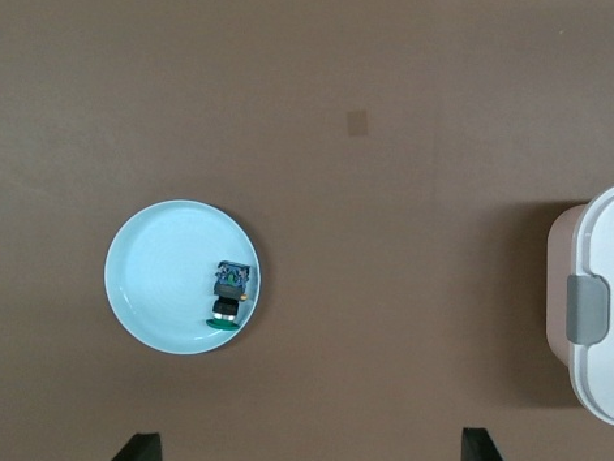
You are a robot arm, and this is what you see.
<question>Give the depth of the point at (523, 25) relative to the camera. No need to be exact. Don't use digits.</question>
<answer>Twenty-three inches.</answer>
<question>Using depth, how far is the point at (528, 362) from the point at (355, 76)? No need to be exact. Don't use digits.</question>
<answer>Sixteen inches.</answer>
<question>Tell me how far into the scene the point at (323, 263) sits, measured from the camera. No need to be exact. Don't use digits.</question>
<answer>Twenty-four inches.</answer>
<question>Checking: how far is the point at (529, 413) from my camera right now? No need to be exact. Don't use digits.</question>
<answer>Twenty-four inches.</answer>
